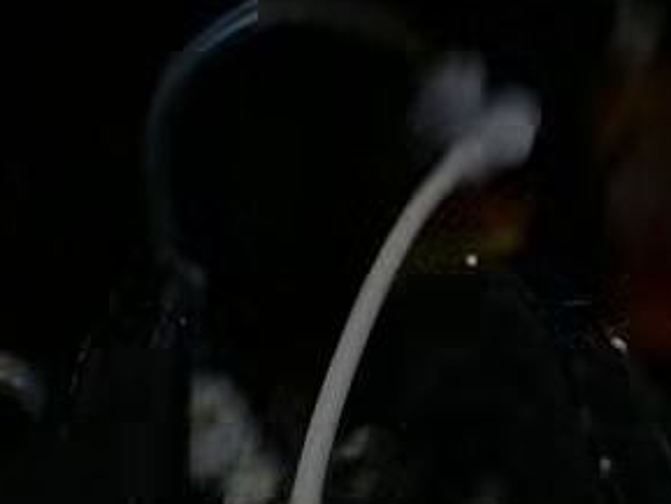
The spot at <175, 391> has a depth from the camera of 3.2 in.
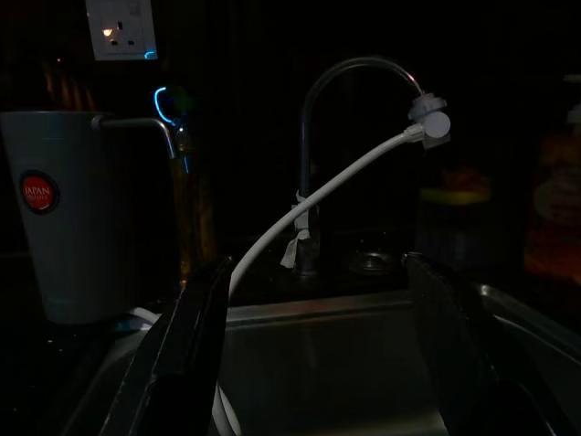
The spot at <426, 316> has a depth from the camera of 3.6 in.
